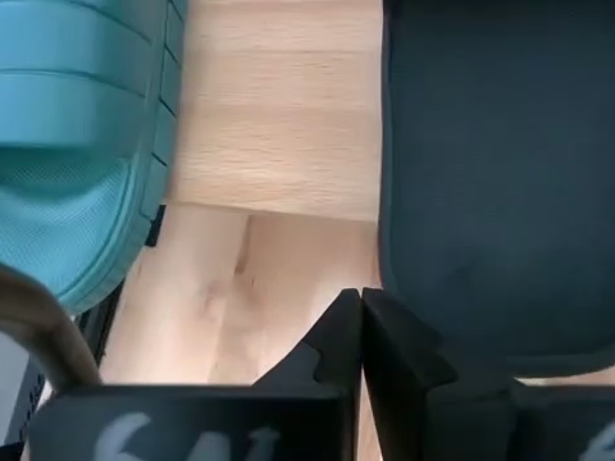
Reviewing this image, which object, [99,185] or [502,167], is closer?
[502,167]

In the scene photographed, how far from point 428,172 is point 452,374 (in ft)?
0.335

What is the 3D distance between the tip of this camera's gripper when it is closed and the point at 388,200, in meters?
0.054

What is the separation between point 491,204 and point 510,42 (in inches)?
2.48

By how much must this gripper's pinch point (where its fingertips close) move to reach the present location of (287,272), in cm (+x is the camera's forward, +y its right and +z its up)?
(20.8, -2.9, -1.2)

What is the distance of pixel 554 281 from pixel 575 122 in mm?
56

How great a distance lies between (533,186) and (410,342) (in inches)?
3.83

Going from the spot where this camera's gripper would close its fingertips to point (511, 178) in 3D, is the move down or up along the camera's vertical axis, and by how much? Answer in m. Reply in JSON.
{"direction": "up", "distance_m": 0.038}

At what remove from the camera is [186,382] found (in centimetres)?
31.4

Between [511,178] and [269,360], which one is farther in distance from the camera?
[269,360]

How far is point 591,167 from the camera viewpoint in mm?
136

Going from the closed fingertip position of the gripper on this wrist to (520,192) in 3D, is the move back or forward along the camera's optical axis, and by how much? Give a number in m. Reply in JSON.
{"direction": "forward", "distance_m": 0.031}

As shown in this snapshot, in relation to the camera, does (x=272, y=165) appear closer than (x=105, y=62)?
No

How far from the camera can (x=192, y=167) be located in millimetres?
182

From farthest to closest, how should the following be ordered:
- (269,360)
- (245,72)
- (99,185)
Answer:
(269,360)
(245,72)
(99,185)

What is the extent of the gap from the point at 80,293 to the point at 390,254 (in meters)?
0.115

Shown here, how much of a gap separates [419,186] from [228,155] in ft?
0.267

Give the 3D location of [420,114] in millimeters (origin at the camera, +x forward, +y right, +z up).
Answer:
(155, 43, 44)

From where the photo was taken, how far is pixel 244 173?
175 mm

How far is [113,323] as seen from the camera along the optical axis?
13.51 inches

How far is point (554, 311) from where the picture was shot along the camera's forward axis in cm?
13.1

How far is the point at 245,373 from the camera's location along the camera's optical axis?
305mm

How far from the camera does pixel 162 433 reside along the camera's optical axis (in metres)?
0.035

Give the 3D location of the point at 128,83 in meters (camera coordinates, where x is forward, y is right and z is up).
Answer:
(0.156, -0.066, 0.054)

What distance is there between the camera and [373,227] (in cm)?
15.6

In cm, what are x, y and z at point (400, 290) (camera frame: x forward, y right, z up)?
(14.4, 3.3, -2.1)

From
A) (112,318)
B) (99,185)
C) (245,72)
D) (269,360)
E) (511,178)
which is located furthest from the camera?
(112,318)
